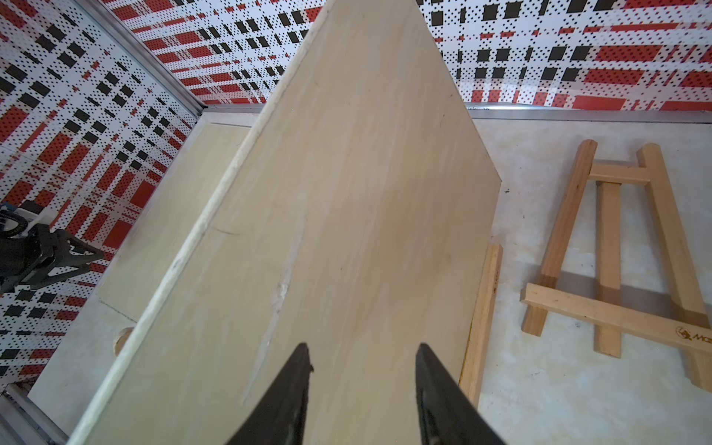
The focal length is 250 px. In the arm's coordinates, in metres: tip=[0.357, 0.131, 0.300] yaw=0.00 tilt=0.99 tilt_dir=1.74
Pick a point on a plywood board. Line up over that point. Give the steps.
Plywood board: pixel (337, 255)
Spot straight below the gripper: (398, 365)
Gap right in the image: about -0.023 m
Gap up in the image: about 0.055 m
Image right, in the arm's axes = (cos(yaw), sin(yaw)) = (cos(0.00), sin(0.00)) = (1.000, 0.000)
Image up, in the arm's axes = (-sin(yaw), cos(yaw)) = (0.000, 1.000)
Move = gap right * image right + gap up * image up = -0.023 * (1.000, 0.000) + 0.055 * (0.000, 1.000) = (-0.023, 0.055) m
Target = tip + move = (0.357, 0.131) + (-0.023, 0.055) = (0.334, 0.186) m
Length of the move = sqrt((-0.023)^2 + 0.055^2) = 0.060 m
Lined up before the move (within 0.02 m)? 0.060 >= 0.02, so no
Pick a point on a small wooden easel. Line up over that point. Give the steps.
Small wooden easel: pixel (643, 322)
Spot straight below the gripper: (398, 365)
Gap right in the image: about 0.245 m
Gap up in the image: about 0.039 m
Image right, in the arm's axes = (cos(yaw), sin(yaw)) = (cos(0.00), sin(0.00)) = (1.000, 0.000)
Image up, in the arm's axes = (-sin(yaw), cos(yaw)) = (0.000, 1.000)
Move = gap right * image right + gap up * image up = 0.245 * (1.000, 0.000) + 0.039 * (0.000, 1.000) = (0.245, 0.039) m
Target = tip + move = (0.357, 0.131) + (0.245, 0.039) = (0.602, 0.170) m
Length of the move = sqrt(0.245^2 + 0.039^2) = 0.248 m
Lined up before the move (within 0.02 m)? 0.248 >= 0.02, so no
